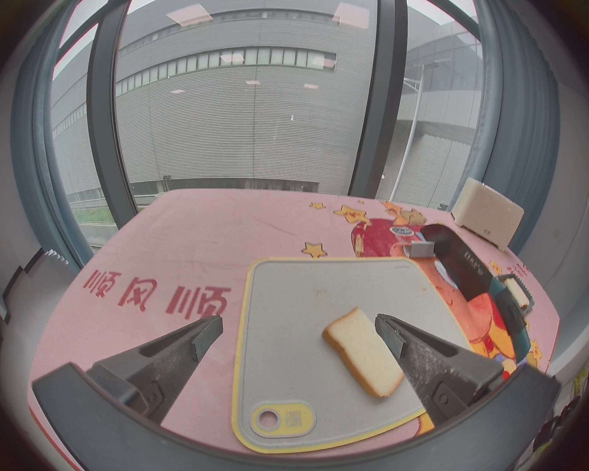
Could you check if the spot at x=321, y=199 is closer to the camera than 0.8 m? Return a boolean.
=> True
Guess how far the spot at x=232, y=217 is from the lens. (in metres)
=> 0.320
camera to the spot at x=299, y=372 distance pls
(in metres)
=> 0.112
